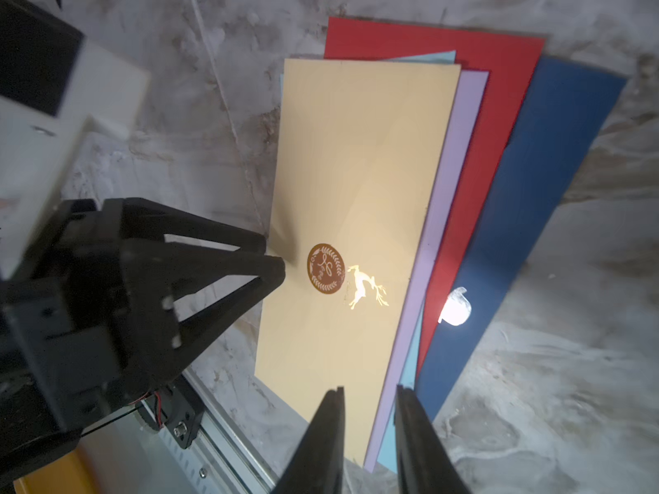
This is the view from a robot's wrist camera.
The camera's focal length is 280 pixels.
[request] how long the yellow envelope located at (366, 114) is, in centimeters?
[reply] 23.2 centimeters
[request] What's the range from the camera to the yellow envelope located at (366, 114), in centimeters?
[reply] 15.5 centimeters
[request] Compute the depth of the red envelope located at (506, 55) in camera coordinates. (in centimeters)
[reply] 12.0 centimeters
